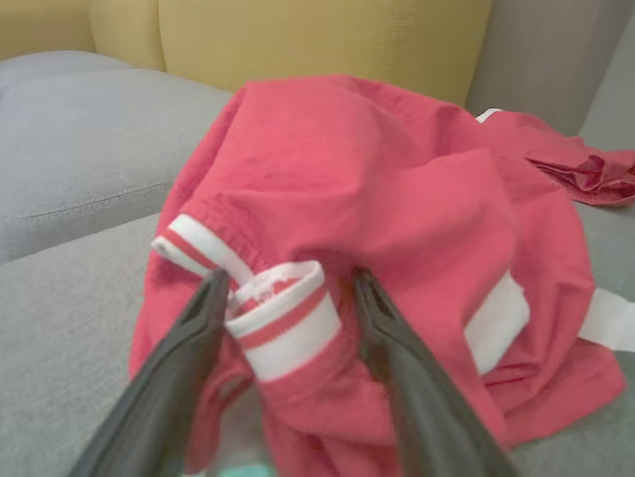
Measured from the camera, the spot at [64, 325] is fifteen centimetres away.
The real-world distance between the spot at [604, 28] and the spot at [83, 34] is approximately two hundred fifty-nine centimetres.
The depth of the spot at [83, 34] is one hundred ninety-four centimetres.
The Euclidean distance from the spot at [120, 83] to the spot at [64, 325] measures ninety-three centimetres.
